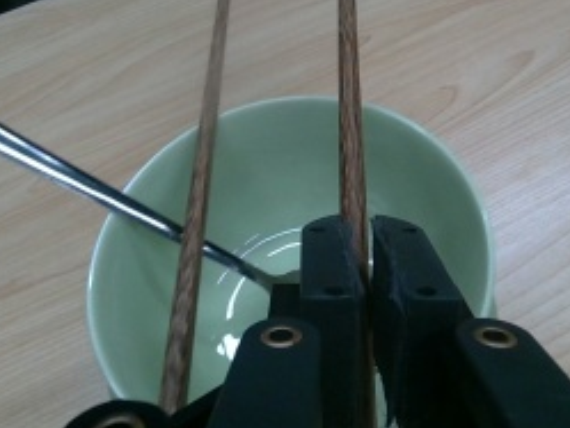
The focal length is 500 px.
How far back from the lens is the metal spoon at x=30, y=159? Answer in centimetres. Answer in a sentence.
Relative to the camera, the metal spoon at x=30, y=159 sits at a depth of 16cm.
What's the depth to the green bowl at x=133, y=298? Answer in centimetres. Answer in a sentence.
The depth of the green bowl at x=133, y=298 is 17cm.
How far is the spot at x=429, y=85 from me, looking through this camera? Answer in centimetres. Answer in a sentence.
From where the picture was taken, the spot at x=429, y=85 is about 27cm away.
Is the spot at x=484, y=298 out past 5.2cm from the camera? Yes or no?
yes
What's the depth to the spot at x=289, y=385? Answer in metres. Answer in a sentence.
Looking through the camera, the spot at x=289, y=385 is about 0.06m away.
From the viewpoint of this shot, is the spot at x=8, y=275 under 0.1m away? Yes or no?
no
